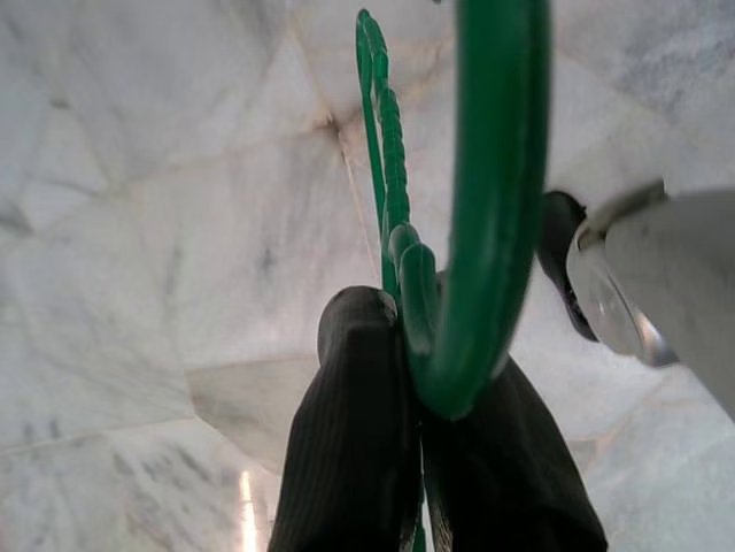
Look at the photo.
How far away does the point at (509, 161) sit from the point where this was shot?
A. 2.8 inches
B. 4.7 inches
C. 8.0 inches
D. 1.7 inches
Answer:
A. 2.8 inches
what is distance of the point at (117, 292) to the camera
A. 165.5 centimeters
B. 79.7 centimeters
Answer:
B. 79.7 centimeters
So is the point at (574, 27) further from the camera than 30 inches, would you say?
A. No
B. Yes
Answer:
A. No
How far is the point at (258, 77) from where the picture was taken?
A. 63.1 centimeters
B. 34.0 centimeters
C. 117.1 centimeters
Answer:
A. 63.1 centimeters
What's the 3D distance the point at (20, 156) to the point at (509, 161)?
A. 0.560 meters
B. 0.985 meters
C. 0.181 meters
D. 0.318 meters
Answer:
B. 0.985 meters
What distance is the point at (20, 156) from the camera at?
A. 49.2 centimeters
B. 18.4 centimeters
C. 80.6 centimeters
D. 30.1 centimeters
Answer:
C. 80.6 centimeters
